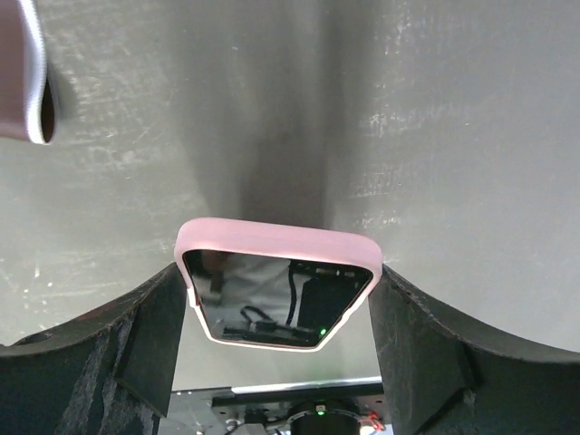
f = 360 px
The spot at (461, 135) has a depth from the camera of 15.0 cm.
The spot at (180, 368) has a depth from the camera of 29.0 cm.
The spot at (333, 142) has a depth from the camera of 15.2 cm.
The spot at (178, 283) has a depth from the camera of 13.0 cm.
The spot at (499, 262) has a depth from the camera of 20.3 cm.
